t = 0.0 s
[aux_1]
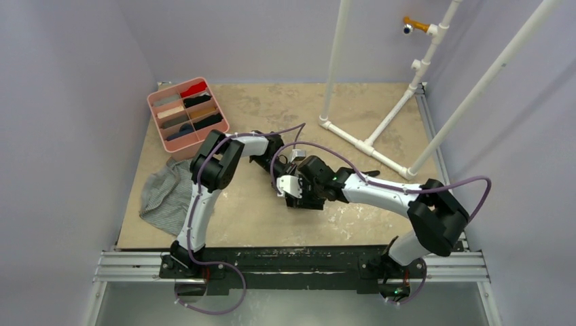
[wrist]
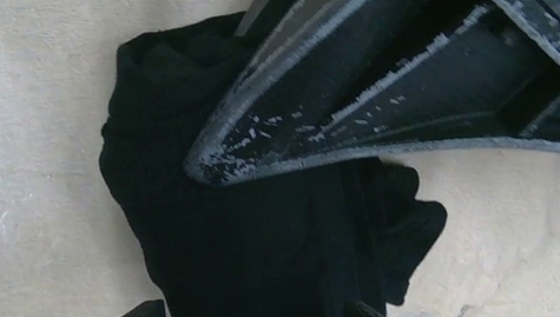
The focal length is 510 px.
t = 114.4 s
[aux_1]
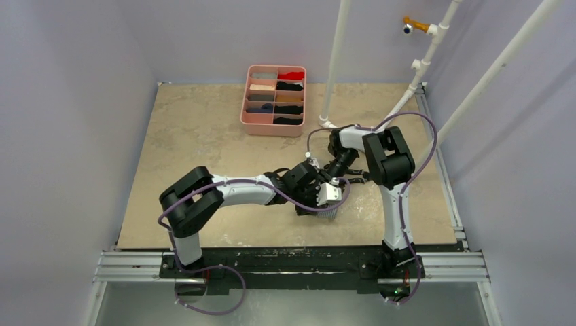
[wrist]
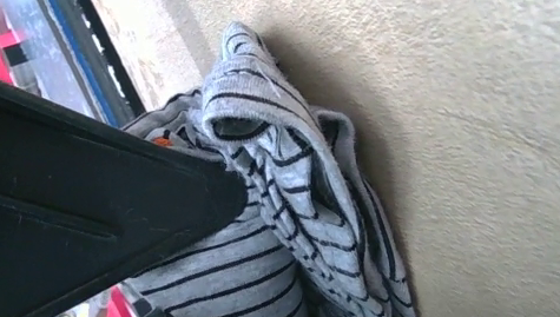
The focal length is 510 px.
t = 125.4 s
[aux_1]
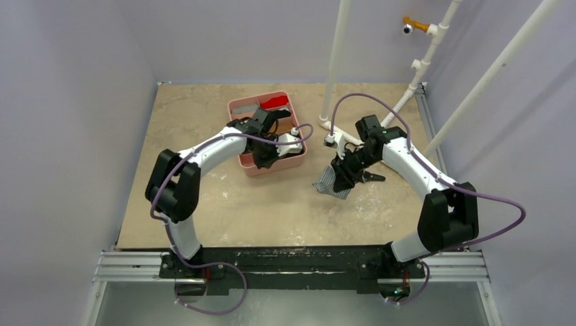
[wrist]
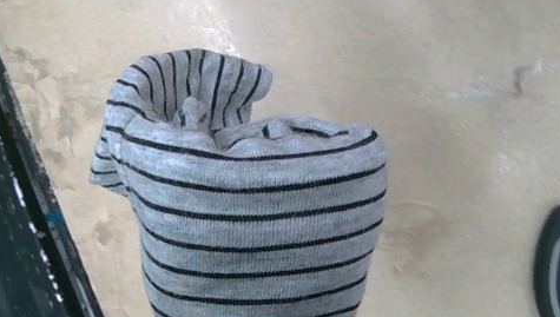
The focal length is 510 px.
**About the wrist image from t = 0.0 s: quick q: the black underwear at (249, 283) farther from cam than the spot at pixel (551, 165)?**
No.

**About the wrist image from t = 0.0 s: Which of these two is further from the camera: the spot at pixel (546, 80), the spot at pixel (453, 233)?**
The spot at pixel (453, 233).

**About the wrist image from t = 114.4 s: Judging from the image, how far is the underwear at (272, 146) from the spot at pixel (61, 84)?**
Roughly 42.6 cm.

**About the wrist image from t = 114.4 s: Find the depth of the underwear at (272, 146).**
Roughly 10.5 cm.

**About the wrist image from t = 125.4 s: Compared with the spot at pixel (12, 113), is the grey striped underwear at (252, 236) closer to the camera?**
Yes.

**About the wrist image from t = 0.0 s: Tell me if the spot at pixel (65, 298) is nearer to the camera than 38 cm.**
Yes.

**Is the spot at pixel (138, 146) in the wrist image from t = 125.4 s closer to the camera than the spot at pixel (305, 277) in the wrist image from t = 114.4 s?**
Yes.

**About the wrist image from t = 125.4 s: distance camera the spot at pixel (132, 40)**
Roughly 28.1 cm.

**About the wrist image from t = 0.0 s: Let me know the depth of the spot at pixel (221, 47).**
Roughly 14.2 cm.

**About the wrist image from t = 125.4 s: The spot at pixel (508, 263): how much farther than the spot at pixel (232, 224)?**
Roughly 13.5 cm.

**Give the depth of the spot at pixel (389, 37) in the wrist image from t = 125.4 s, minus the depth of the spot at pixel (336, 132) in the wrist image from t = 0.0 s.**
10.5 cm.

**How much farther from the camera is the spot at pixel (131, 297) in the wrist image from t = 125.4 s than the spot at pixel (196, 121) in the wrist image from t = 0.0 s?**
15.9 cm.

